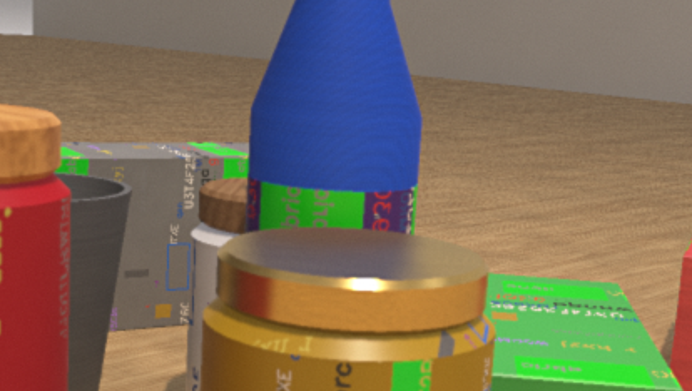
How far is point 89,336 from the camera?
0.484m

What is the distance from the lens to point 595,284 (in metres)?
0.622

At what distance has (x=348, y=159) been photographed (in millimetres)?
378

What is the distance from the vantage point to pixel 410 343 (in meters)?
0.299

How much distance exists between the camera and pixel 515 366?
1.509 ft
